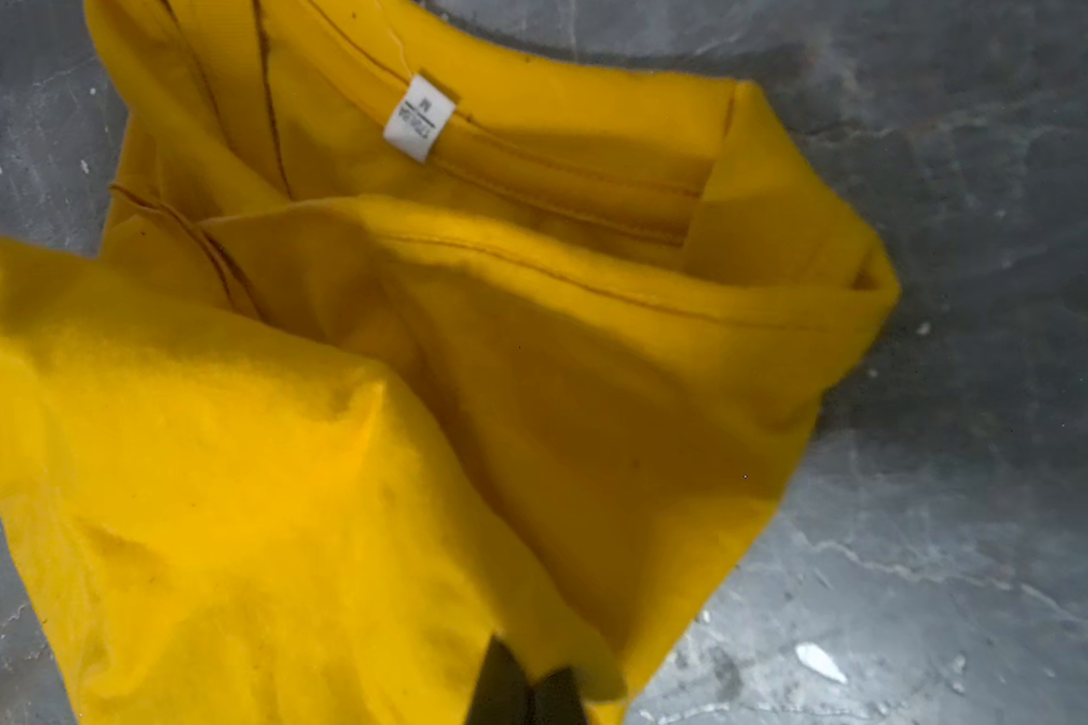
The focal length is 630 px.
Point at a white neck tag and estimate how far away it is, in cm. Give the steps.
Pixel: (423, 111)
Endpoints: (400, 150), (437, 90)
Apparent size = sqrt((437 - 400)^2 + (150 - 90)^2) = 70 px
Actual size: about 1.5 cm
Depth = focal length * actual size / apparent size = 630 * 1.5 / 70 = 13.5 cm
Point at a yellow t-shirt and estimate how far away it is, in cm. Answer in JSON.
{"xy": [547, 390], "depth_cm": 12.5}
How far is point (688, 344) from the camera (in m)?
0.110
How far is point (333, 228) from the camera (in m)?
0.144
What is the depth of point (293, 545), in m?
0.135
